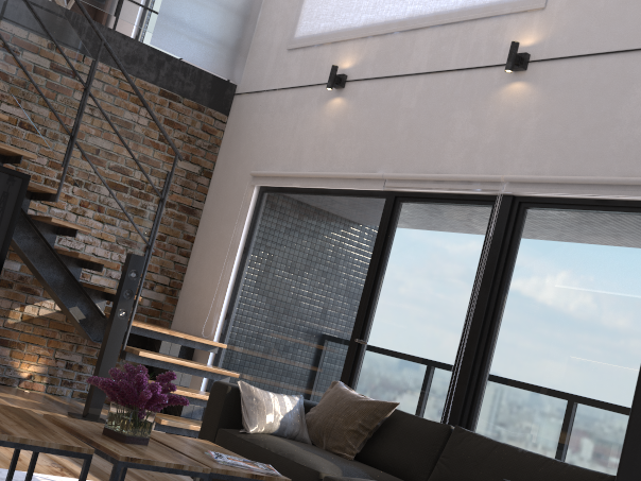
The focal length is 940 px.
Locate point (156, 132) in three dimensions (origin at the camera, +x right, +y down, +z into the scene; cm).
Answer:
(-137, -91, 782)

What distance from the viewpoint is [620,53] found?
5.24 m

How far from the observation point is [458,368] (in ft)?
17.9

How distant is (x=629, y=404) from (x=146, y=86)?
4712mm

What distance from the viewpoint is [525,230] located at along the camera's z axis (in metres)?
5.51

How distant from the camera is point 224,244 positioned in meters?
7.75

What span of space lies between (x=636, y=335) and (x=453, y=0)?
2.71m

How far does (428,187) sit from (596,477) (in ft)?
7.94

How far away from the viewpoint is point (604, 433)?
15.7 feet

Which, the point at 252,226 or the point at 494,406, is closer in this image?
the point at 494,406

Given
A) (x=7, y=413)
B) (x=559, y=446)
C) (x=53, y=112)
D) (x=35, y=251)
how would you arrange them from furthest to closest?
1. (x=35, y=251)
2. (x=53, y=112)
3. (x=559, y=446)
4. (x=7, y=413)

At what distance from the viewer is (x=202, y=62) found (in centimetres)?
798

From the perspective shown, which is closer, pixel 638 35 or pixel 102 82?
pixel 638 35

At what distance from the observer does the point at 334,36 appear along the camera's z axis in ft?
24.0

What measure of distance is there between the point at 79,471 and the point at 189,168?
3.86 meters

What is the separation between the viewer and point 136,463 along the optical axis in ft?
10.8

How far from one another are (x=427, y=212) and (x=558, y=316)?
1300 millimetres

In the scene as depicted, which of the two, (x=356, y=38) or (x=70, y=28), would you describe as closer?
(x=70, y=28)

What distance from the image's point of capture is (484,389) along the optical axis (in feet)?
17.8

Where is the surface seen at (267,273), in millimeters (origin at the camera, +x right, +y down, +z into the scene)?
(-409, 255, 7293)

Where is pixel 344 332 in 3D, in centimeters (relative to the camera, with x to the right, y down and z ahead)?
(16, 63, 644)

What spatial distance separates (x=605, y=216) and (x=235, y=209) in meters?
3.46

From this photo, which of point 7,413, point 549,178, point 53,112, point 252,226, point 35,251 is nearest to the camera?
point 7,413
